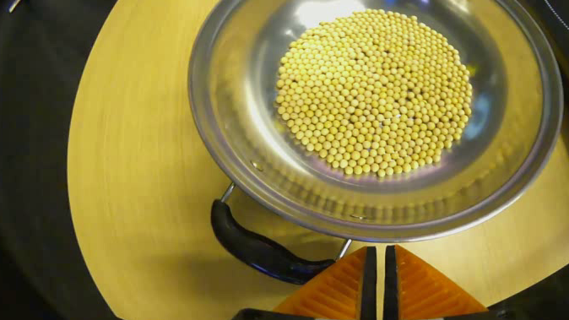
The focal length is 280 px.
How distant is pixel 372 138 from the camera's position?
19.6 centimetres

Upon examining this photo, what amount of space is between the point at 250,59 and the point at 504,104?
0.213 metres

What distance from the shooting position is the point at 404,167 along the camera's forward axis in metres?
0.185

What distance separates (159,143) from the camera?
25.1 centimetres

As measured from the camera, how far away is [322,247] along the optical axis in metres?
0.198

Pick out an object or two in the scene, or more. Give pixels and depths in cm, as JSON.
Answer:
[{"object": "wide steel pot", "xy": [246, 71], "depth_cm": 21.0}]

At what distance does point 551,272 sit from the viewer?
0.143m

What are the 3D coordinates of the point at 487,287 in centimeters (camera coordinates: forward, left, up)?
(16.2, -15.4, -13.4)

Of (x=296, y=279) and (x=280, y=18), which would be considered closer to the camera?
(x=296, y=279)

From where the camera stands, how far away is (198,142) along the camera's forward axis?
0.244 meters

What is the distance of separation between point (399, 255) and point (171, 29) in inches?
13.87

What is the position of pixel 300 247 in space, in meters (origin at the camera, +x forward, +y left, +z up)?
(0.202, -0.008, -0.076)

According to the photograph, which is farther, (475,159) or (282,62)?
(282,62)

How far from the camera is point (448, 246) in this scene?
180mm

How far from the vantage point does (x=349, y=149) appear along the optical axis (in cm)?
19.7

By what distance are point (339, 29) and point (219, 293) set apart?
288 mm

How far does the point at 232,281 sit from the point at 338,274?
5.26 inches

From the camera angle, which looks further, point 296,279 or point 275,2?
point 275,2
